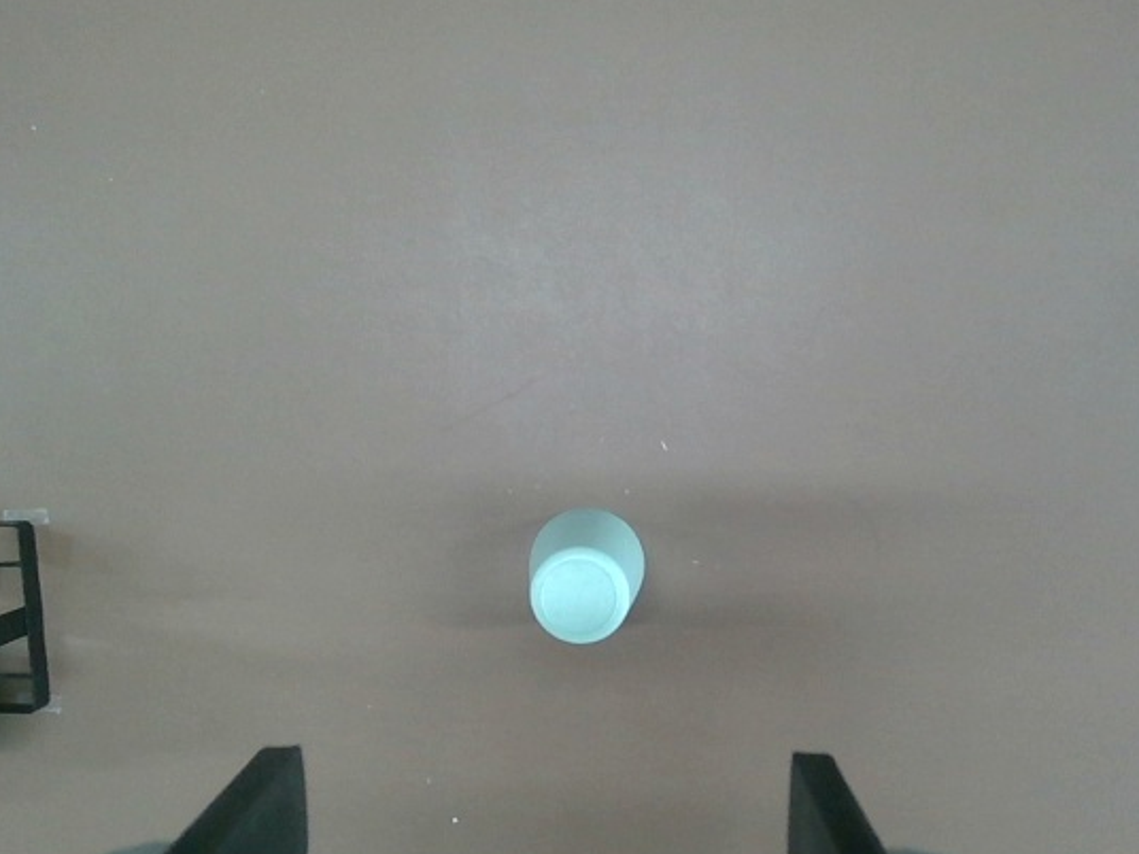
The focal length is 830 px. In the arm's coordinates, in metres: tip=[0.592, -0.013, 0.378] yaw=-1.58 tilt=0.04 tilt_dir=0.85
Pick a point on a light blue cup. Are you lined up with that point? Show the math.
Light blue cup: at (589, 553)
Going straight down, the gripper lands at: (606, 514)
Offset right in the image ≈ -0.008 m
Offset up in the image ≈ -0.012 m
Image right, in the arm's axes = (cos(yaw), sin(yaw)) = (cos(-1.58), sin(-1.58)) = (-0.009, -1.000)
Image up, in the arm's axes = (-sin(yaw), cos(yaw)) = (1.000, -0.009)
Move = offset right × image right + offset up × image up = -0.008 × (-0.009, -1.000) + (-0.012) × (1.000, -0.009) = (-0.012, 0.008) m
Goal = tip + move = (0.592, -0.013) + (-0.012, 0.008) = (0.580, -0.005) m
Distance to move = √((-0.012)² + 0.008²) = 0.014 m
Lined up (within 0.02 m)? 0.014 < 0.02, so yes
